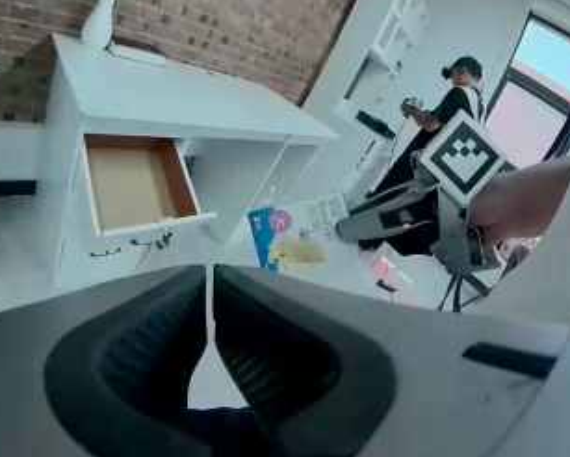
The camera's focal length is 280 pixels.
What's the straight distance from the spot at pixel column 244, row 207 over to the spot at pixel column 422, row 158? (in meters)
Around 1.187 m, point to point.
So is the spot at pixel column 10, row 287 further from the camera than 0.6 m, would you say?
yep
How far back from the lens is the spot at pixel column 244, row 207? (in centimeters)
Maybe 141.3 cm.
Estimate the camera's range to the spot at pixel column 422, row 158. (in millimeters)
277 mm.
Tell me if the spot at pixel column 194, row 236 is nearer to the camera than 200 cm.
yep
